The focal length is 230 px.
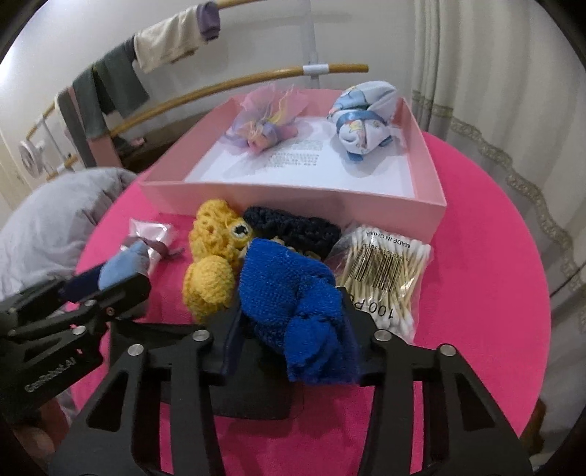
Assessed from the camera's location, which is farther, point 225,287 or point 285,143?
point 285,143

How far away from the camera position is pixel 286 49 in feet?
3.224

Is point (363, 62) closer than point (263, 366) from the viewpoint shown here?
No

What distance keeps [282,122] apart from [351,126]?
0.309 ft

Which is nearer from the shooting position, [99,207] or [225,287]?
[225,287]

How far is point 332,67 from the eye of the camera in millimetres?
843

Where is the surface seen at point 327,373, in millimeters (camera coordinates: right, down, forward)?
(16, 58, 83)

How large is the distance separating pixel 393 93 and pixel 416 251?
191mm

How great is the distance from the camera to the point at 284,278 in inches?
3.96

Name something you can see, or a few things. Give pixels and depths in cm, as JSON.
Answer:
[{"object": "dark blue knitted cloth", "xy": [286, 286], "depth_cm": 9.9}]

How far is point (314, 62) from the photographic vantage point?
0.942 metres

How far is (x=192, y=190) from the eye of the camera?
7.13 inches

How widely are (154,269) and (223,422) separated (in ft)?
0.463

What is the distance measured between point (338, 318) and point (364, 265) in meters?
0.051

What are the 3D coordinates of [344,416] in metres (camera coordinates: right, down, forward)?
(0.031, 0.103, 0.097)

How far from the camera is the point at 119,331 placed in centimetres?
11.3

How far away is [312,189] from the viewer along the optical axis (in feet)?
0.482

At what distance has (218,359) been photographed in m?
0.067
